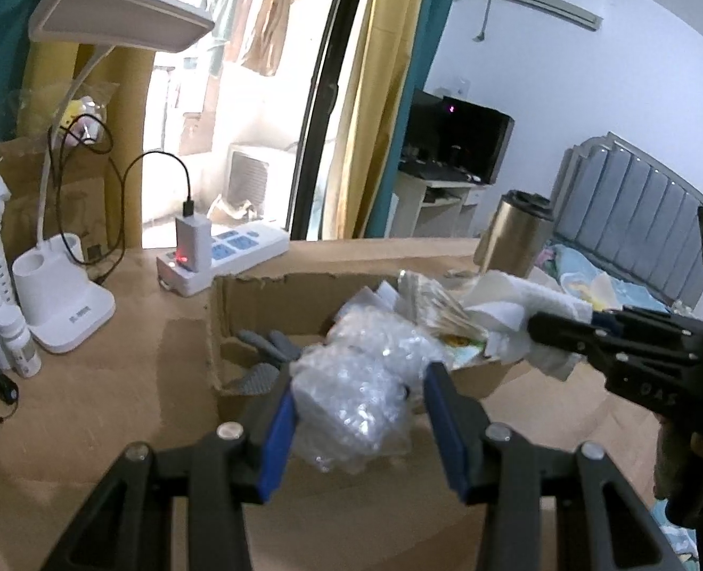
camera depth of point (281,189): 7.1 feet.
camera depth of the grey padded headboard @ (630,195): 4.9 feet.
camera depth of the dark monitor @ (462,137): 5.6 feet.
camera depth of point (263,334): 1.0 feet.
camera depth of the small white stand @ (439,200): 4.9 feet.
